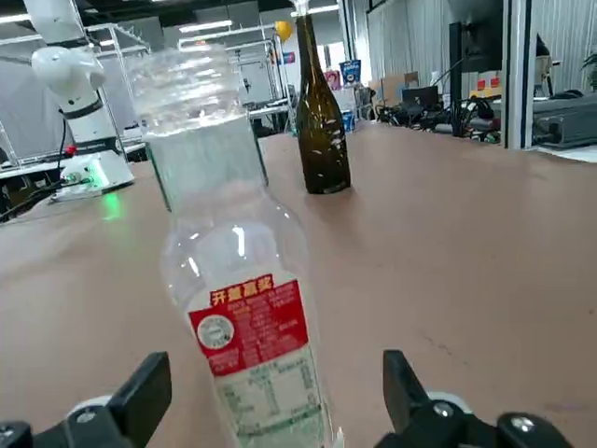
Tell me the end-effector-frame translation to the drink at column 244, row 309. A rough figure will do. 1 centimeter to the left, then 3 centimeters up, then 3 centimeters back
